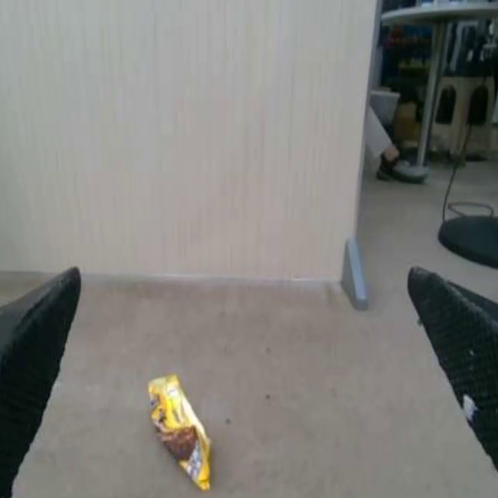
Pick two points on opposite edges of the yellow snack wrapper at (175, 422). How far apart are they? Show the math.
True span ≈ 19.4 cm
Edge pixels: (153, 379), (209, 486)
Span in pixels = √((209 − 153)² + (486 − 379)²) = 121 px
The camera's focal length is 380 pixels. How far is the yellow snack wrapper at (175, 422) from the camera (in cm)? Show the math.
Distance from the camera = focal length × true span ÷ span in pixels = 380 × 19.4 ÷ 121 = 60.9 cm
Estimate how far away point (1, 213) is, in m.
1.173
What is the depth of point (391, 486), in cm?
57.7
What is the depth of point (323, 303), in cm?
104.9
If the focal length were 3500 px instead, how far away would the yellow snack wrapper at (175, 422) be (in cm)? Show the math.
Distance from the camera = focal length × true span ÷ span in pixels = 3500 × 19.4 ÷ 121 = 561.2 cm
